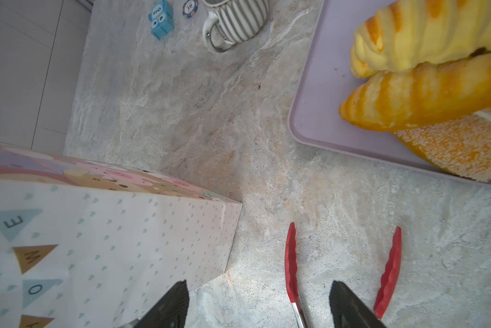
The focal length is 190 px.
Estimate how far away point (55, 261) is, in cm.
11.4
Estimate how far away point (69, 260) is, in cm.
12.1
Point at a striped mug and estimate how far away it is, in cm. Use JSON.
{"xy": [236, 17], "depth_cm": 27.8}
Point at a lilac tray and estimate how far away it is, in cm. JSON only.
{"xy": [328, 82], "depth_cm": 27.1}
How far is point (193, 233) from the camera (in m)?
0.215
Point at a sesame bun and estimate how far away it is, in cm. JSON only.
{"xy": [472, 146], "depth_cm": 16.8}
